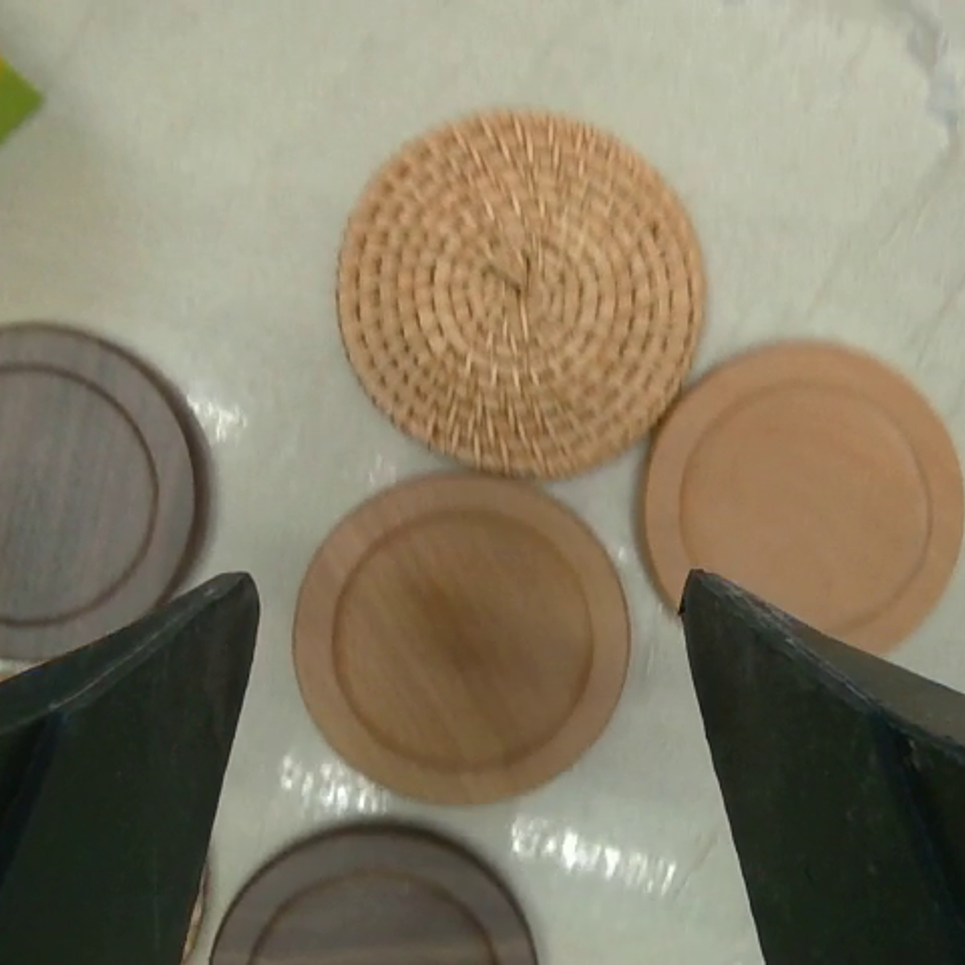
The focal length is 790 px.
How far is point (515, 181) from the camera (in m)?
0.214
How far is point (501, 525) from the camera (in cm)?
21.3
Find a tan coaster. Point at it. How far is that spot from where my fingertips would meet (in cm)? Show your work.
Where the fingertips would meet: at (468, 590), depth ≈ 14.9 cm
Tan coaster: at (521, 260), depth ≈ 21.4 cm
Ahead = object depth - fingertip depth = 21.4 - 14.9 = 6.5 cm
Right of the fingertips ≈ 1.4 cm
Down from the fingertips ≈ -8.1 cm
Total distance = √(ahead² + right² + down²) = √(6.5² + 1.4² + (-8.1)²) = 10.5 cm
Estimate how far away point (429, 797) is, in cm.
21.4
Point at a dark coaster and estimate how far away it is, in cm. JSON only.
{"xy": [29, 471], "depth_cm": 21.0}
